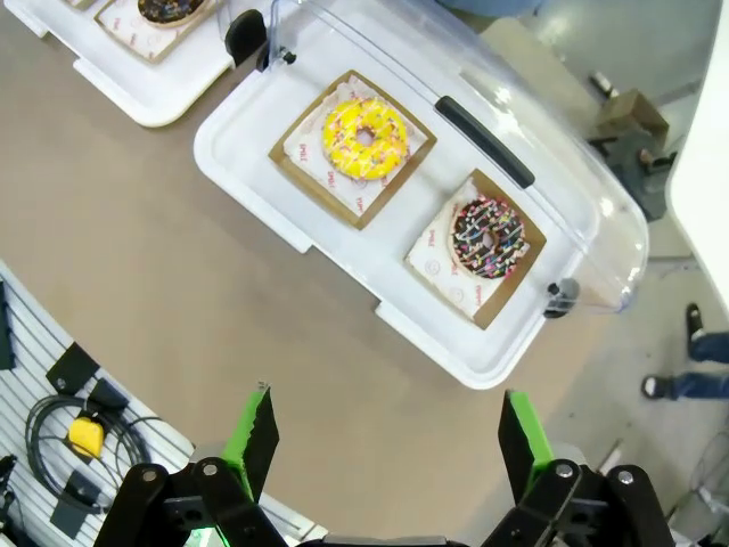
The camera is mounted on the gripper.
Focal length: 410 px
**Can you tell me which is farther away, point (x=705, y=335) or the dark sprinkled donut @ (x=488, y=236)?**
Point (x=705, y=335)

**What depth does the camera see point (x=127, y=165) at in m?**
0.412 metres

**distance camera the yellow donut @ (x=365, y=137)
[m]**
0.427 metres

